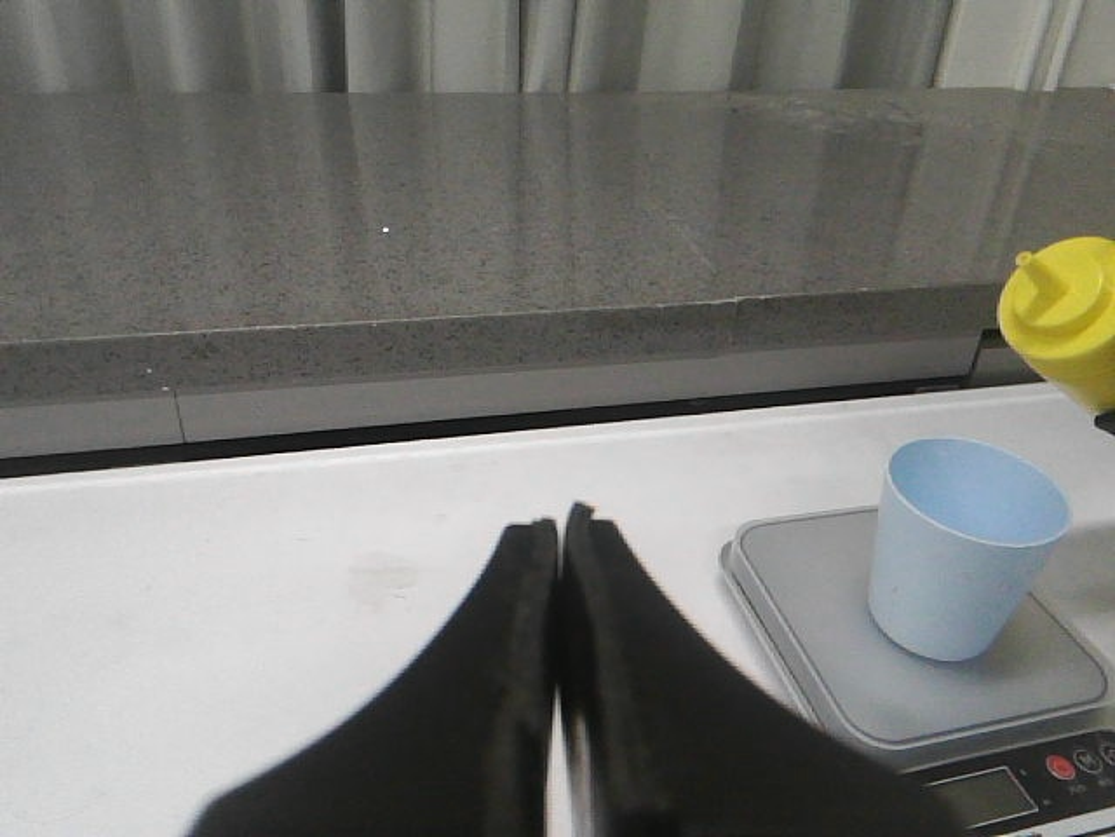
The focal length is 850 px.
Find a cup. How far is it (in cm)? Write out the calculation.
Location: (962, 567)
Edges: (902, 646), (1001, 448)
Size in pixels = sqrt((1001 - 902)^2 + (646 - 448)^2) = 221 px
Real size ≈ 10.1 cm
Distance = focal length * real size / size in pixels = 850 * 10.1 / 221 = 38.8 cm
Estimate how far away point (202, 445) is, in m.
0.568
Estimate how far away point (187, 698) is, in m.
0.409
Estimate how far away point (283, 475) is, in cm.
55.4
